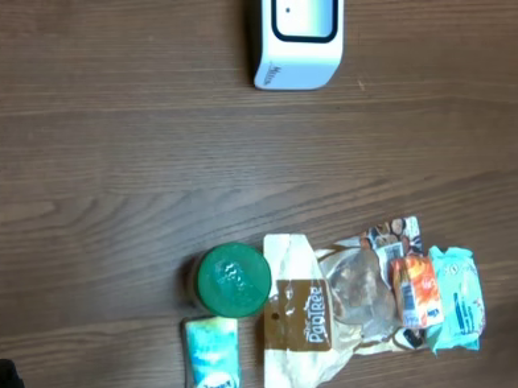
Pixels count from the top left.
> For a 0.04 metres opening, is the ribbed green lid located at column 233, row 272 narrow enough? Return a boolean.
False
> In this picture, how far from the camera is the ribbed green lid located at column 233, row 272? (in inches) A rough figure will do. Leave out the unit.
15
